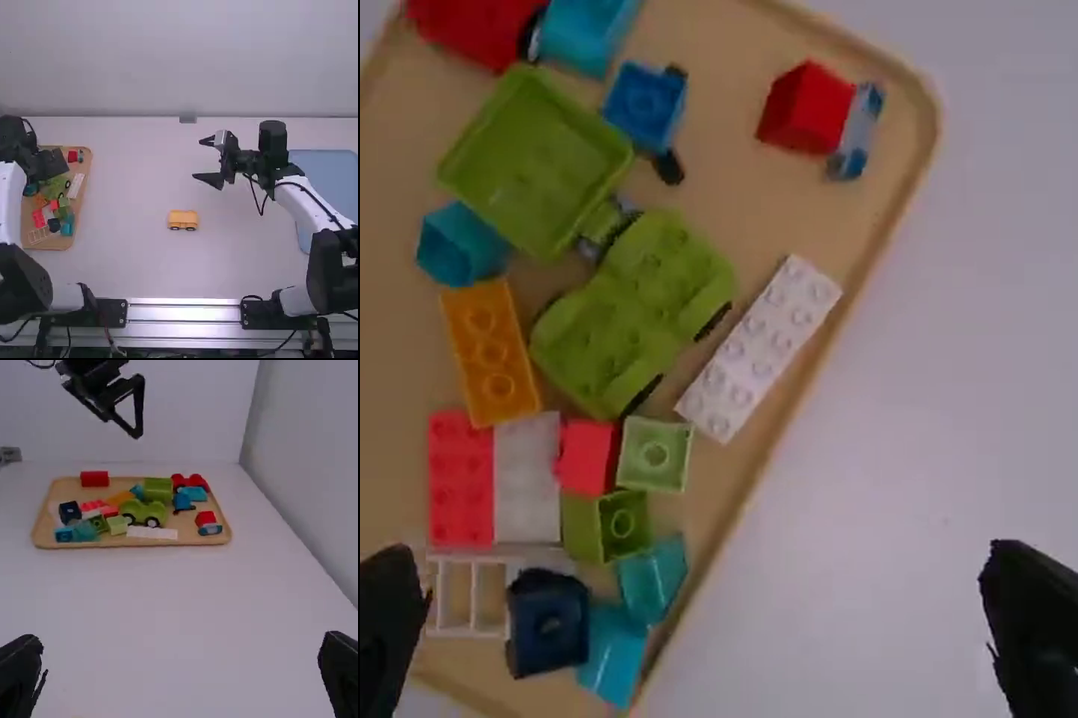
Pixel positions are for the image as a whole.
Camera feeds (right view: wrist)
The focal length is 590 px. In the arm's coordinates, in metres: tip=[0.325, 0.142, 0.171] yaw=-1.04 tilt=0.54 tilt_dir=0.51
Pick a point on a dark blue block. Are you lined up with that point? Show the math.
Dark blue block: at (547, 622)
Spot straight below the gripper: (700, 467)
Gap right in the image ~ -0.065 m
Gap up in the image ~ -0.061 m
Image right, in the arm's axes = (cos(yaw), sin(yaw)) = (cos(-1.04), sin(-1.04)) = (0.506, -0.862)
Image up, in the arm's axes = (-sin(yaw), cos(yaw)) = (0.862, 0.506)
Move = gap right * image right + gap up * image up = -0.065 * (0.506, -0.862) + (-0.061) * (0.862, 0.506) = (-0.085, 0.025) m
Goal = tip + move = (0.325, 0.142) + (-0.085, 0.025) = (0.240, 0.167) m
Distance to move = sqrt((-0.085)**2 + 0.025**2) = 0.089 m
Lined up (within 0.02 m)? 0.089 >= 0.02, so no
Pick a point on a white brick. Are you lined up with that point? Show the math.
White brick: at (761, 347)
Spot straight below the gripper: (700, 467)
Gap right in the image ~ 0.030 m
Gap up in the image ~ 0.059 m
Image right, in the arm's axes = (cos(yaw), sin(yaw)) = (cos(-1.04), sin(-1.04)) = (0.506, -0.862)
Image up, in the arm's axes = (-sin(yaw), cos(yaw)) = (0.862, 0.506)
Move = gap right * image right + gap up * image up = 0.030 * (0.506, -0.862) + 0.059 * (0.862, 0.506) = (0.066, 0.004) m
Goal = tip + move = (0.325, 0.142) + (0.066, 0.004) = (0.391, 0.146) m
Distance to move = sqrt(0.066**2 + 0.004**2) = 0.066 m
Lined up (within 0.02 m)? 0.066 >= 0.02, so no
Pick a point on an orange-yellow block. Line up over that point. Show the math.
Orange-yellow block: at (489, 350)
Spot straight below the gripper: (700, 467)
Gap right in the image ~ -0.098 m
Gap up in the image ~ 0.056 m
Image right, in the arm's axes = (cos(yaw), sin(yaw)) = (cos(-1.04), sin(-1.04)) = (0.506, -0.862)
Image up, in the arm's axes = (-sin(yaw), cos(yaw)) = (0.862, 0.506)
Move = gap right * image right + gap up * image up = -0.098 * (0.506, -0.862) + 0.056 * (0.862, 0.506) = (-0.001, 0.113) m
Goal = tip + move = (0.325, 0.142) + (-0.001, 0.113) = (0.324, 0.255) m
Distance to move = sqrt((-0.001)**2 + 0.113**2) = 0.113 m
Lined up before the move (within 0.02 m)? 0.113 >= 0.02, so no
